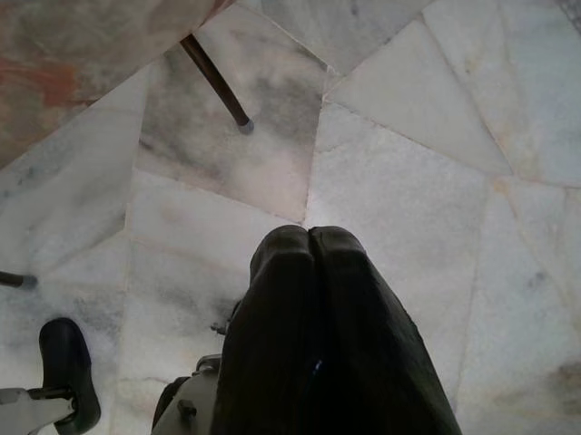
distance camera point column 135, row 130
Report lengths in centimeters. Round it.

64 centimeters

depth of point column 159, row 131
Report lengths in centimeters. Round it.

64 centimeters

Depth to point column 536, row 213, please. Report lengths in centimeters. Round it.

67 centimeters

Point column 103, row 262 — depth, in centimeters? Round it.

63 centimeters

